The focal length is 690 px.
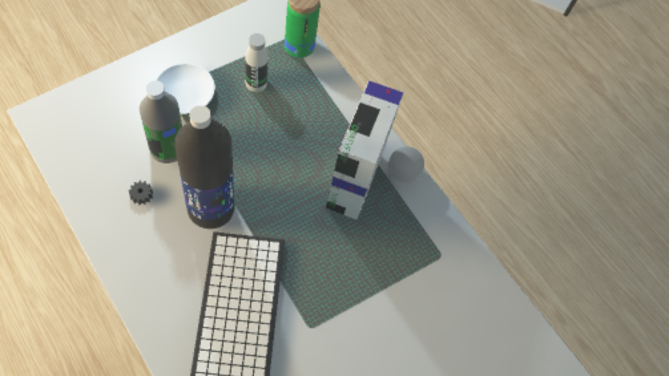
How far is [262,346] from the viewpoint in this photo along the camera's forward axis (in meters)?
1.139

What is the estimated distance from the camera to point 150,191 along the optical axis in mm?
1251

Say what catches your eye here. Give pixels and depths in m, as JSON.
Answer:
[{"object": "box", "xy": [362, 149], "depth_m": 1.104}, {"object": "bowl", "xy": [188, 85], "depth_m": 1.373}, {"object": "bottle", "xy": [160, 121], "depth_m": 1.170}, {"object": "ball", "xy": [406, 164], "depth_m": 1.277}]

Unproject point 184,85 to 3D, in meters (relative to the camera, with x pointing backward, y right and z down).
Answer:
(-1.372, -0.302, -0.206)

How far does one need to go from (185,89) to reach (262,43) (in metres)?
0.201

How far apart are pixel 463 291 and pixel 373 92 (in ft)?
1.278

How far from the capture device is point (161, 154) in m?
1.264

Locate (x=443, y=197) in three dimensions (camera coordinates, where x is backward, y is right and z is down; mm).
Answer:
(-1325, 204, 18)

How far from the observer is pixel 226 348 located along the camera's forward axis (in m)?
1.127

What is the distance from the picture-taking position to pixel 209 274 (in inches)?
46.70

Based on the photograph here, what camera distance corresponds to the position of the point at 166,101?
3.813 ft

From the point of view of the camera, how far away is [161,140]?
1.218 meters

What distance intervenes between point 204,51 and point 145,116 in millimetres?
304

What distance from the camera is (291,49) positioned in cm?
141.5
